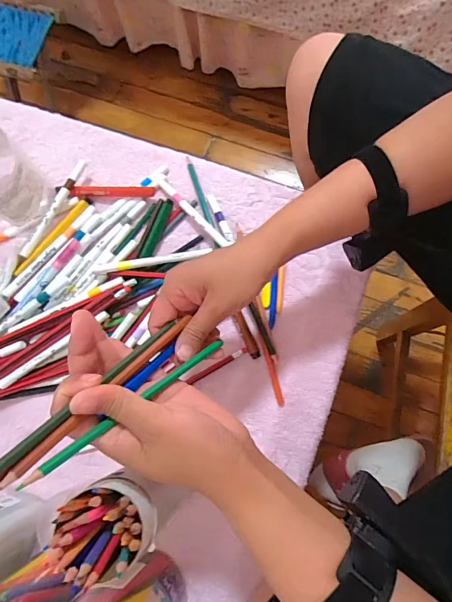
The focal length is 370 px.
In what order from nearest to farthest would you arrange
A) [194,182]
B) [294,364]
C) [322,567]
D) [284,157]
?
1. [322,567]
2. [294,364]
3. [194,182]
4. [284,157]

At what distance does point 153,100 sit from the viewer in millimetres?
1122

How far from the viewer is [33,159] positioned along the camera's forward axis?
0.527 meters

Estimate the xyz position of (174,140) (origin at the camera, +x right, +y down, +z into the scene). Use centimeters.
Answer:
(-13.2, -44.5, 108.7)

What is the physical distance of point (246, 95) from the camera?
1.076 m

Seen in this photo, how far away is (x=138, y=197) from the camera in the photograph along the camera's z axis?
49.0 centimetres

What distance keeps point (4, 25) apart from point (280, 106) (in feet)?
2.178

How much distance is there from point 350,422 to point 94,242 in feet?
2.248

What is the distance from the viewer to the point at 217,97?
1.102m

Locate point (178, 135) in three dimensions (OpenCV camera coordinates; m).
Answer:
(-0.120, -0.460, 1.085)

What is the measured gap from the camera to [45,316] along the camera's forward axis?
1.487 ft

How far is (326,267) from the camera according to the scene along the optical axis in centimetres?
44.7

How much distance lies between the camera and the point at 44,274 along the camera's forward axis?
1.546 ft

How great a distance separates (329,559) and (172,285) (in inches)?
8.89

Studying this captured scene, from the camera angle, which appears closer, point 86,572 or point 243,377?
point 86,572

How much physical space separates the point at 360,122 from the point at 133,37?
0.853 metres

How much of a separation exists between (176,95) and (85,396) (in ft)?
3.564

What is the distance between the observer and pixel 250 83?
1.006 m

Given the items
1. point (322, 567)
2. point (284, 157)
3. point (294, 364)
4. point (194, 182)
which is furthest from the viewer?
point (284, 157)

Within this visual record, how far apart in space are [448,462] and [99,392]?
1.319ft

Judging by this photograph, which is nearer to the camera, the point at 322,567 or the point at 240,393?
the point at 322,567

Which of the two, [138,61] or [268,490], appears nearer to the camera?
[268,490]

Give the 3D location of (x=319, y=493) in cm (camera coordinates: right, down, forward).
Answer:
(18.4, 36.8, 68.6)
